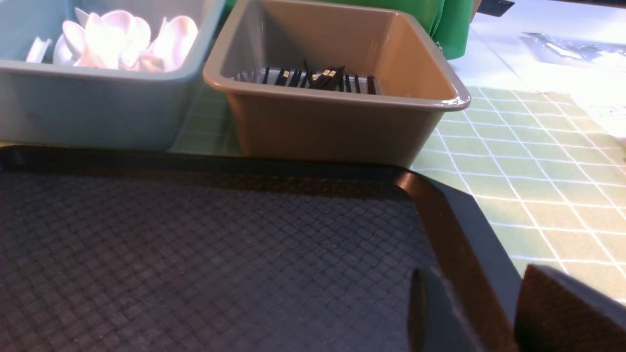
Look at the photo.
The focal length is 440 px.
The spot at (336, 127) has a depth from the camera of 15in.
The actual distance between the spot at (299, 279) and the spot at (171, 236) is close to 4in.
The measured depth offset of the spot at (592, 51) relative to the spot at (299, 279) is 20in.
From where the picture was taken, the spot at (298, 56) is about 24in away.
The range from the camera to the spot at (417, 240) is 14in.
